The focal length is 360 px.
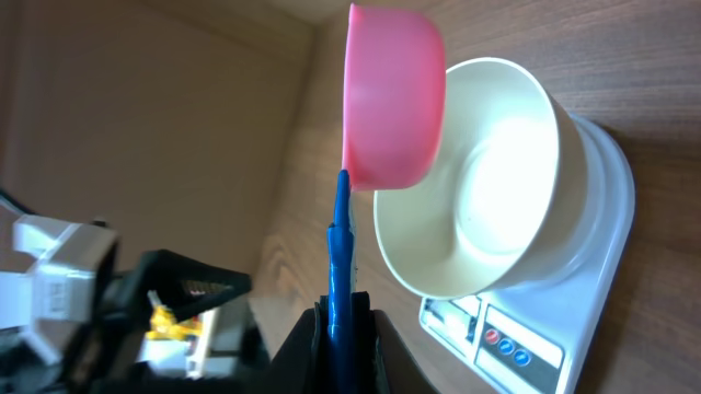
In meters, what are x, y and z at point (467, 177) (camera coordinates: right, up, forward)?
(0.105, 0.016, 0.310)

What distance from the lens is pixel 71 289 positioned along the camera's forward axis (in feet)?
0.61

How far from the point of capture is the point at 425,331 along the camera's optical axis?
0.38m

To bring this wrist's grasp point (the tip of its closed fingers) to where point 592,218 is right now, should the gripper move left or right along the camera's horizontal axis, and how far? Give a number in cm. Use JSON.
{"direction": "right", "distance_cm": 15.1}

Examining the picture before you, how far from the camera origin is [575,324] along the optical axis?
22.7 centimetres

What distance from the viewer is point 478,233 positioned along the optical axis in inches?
11.38

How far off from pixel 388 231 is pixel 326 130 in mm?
457

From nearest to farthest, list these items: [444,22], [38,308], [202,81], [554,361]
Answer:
[38,308], [554,361], [444,22], [202,81]

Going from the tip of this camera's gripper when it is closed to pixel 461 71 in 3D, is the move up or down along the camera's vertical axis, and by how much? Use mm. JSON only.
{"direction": "up", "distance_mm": 123}

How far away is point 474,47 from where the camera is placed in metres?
0.39

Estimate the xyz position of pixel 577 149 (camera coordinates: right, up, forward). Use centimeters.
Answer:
(12.8, 2.6, 19.5)

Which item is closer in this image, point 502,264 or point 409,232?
point 502,264

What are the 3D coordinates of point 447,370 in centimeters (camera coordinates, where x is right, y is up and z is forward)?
(9.7, -16.8, 34.1)

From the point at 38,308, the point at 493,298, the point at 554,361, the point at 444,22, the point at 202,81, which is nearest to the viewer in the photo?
the point at 38,308

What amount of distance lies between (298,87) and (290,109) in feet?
0.21

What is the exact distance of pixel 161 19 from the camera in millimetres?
789

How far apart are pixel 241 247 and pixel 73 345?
805 millimetres

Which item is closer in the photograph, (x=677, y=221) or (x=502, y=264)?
(x=677, y=221)

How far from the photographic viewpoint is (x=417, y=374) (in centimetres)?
6.1

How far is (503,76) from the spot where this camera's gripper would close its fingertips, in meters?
0.20

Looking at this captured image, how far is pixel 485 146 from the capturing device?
293 millimetres

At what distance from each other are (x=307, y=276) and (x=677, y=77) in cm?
58.7

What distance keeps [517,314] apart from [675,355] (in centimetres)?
8.6

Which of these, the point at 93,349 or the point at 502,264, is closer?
the point at 93,349

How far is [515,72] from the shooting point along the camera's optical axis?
0.690 ft

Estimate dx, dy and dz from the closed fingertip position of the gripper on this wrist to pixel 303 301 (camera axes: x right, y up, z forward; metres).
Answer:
(-0.081, -0.164, 0.577)

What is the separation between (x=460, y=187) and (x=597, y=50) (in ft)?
0.48
